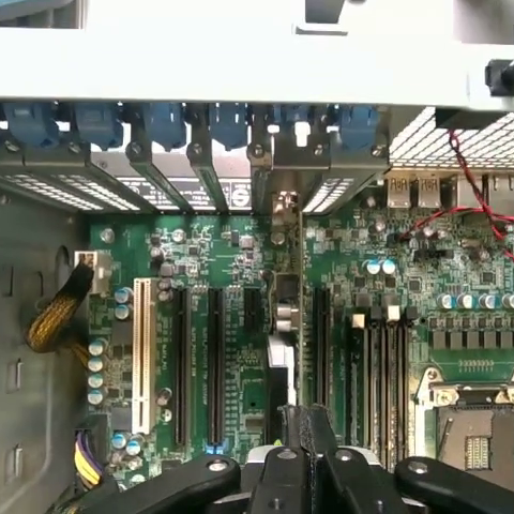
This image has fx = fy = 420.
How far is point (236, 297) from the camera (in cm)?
25.0
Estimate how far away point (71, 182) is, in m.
0.166
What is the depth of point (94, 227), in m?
0.248
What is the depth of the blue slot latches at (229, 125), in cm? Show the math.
Actual size ≈ 1.1 cm
Opposite edges: (210, 127), (246, 125)
Size in the image = √((246 - 210)² + (127 - 125)²) = 36 px
Depth = focal length · actual size / size in the image = 420 · 1.1 / 36 = 12.8 cm
